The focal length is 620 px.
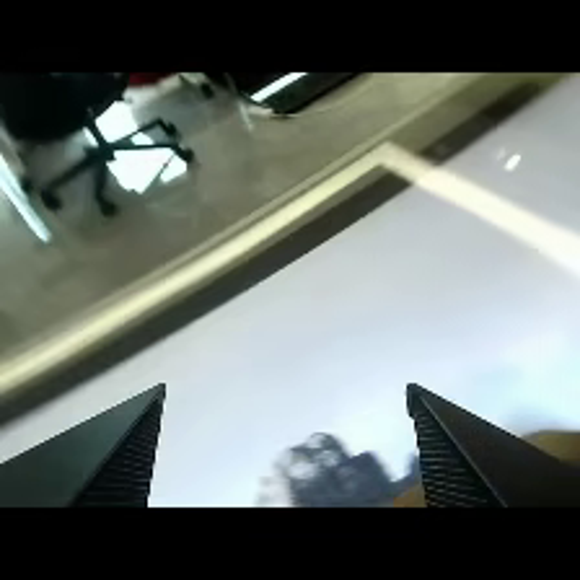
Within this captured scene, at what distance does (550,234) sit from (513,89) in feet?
0.896

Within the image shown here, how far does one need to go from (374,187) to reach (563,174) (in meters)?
0.179

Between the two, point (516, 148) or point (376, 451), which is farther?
point (516, 148)

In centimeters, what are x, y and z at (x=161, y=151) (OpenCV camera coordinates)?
(-37.4, -51.8, 213.9)

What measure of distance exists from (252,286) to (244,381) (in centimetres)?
12.4

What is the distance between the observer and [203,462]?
0.444 metres

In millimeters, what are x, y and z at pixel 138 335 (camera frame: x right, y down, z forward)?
(-124, 31, 583)

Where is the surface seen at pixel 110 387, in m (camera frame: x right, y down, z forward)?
(-0.138, 0.073, 0.534)

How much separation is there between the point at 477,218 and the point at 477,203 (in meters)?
0.024

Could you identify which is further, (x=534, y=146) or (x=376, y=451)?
(x=534, y=146)

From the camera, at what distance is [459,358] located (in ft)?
1.462

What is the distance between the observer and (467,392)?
422 millimetres

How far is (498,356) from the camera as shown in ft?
1.432

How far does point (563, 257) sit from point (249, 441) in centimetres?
28.2

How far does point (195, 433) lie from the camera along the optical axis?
467 mm

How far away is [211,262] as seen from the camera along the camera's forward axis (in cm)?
62.9

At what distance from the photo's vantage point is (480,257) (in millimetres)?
516

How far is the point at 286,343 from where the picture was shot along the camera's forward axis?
511 millimetres

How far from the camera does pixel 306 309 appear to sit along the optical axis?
537mm

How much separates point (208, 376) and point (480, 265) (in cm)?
24.0
